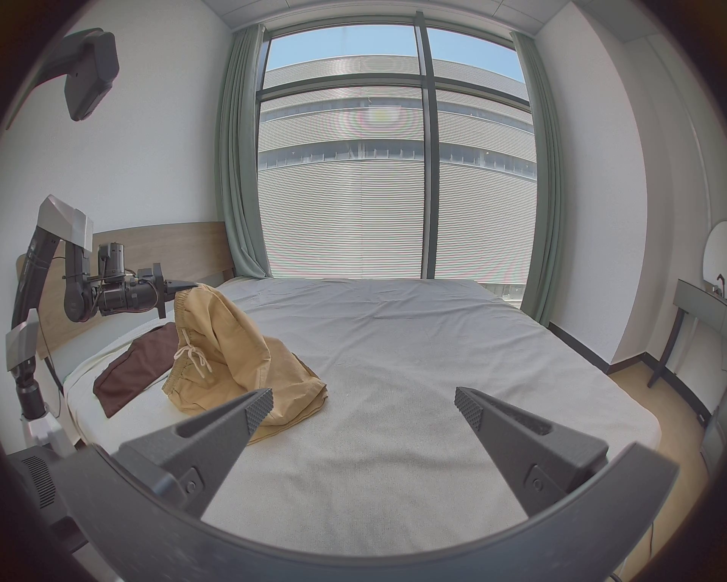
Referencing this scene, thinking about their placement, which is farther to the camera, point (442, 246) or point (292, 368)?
point (442, 246)

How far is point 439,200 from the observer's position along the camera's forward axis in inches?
51.51

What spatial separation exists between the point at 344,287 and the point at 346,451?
102.7cm

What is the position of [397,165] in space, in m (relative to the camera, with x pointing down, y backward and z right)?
(-0.969, -1.343, 0.269)

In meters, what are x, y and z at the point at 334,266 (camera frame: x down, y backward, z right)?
(-0.198, -1.564, -0.232)

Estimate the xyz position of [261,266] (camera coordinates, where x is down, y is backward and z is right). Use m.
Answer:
(-0.199, -1.474, -0.826)

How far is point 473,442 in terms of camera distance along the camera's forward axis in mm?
273

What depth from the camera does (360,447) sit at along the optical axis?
0.295 m

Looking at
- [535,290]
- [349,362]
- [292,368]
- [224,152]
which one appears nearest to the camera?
[292,368]

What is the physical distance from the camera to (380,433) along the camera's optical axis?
32.2 centimetres

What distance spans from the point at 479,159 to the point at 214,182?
2.126 metres

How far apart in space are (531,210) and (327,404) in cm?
196.3

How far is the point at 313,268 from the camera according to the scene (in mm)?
1563

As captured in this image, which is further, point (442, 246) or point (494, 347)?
point (442, 246)

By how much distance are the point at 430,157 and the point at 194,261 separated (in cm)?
180.6

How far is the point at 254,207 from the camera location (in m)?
1.300

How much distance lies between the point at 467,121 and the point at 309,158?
1.293 metres

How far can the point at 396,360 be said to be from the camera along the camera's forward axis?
1.779ft

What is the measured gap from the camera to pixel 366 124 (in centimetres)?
124.3

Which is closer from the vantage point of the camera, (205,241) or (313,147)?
(205,241)

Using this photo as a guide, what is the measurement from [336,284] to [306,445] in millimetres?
1078

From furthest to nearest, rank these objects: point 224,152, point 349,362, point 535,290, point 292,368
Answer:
point 535,290
point 224,152
point 349,362
point 292,368

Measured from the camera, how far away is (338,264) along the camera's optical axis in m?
1.559
